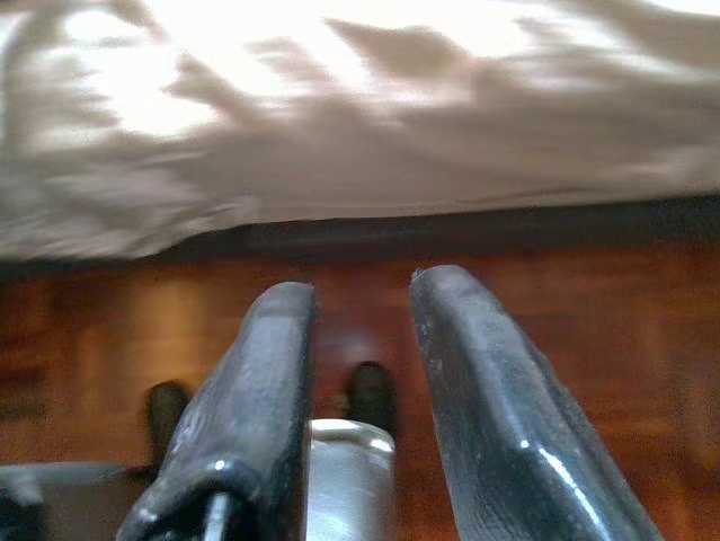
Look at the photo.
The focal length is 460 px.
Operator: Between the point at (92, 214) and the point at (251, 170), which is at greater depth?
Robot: The point at (92, 214)
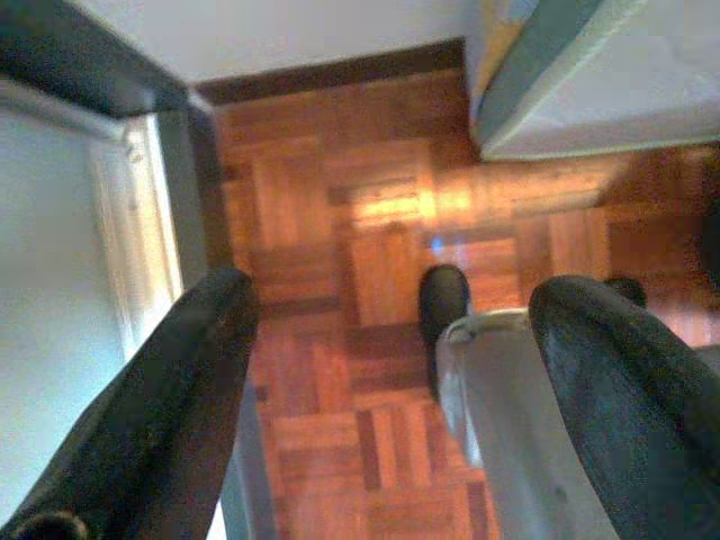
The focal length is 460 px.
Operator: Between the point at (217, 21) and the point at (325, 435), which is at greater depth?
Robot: The point at (325, 435)
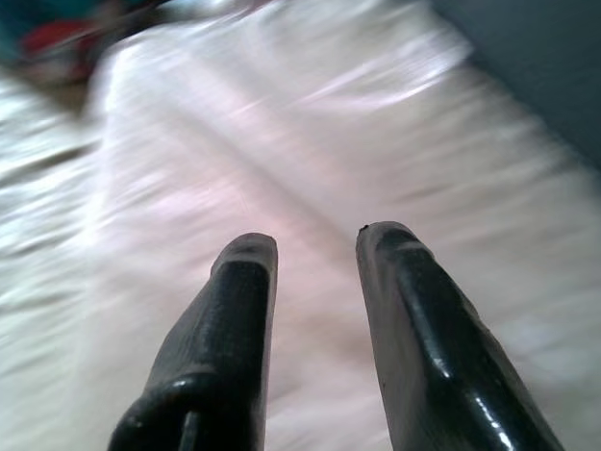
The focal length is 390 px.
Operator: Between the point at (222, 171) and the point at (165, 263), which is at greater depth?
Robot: The point at (222, 171)
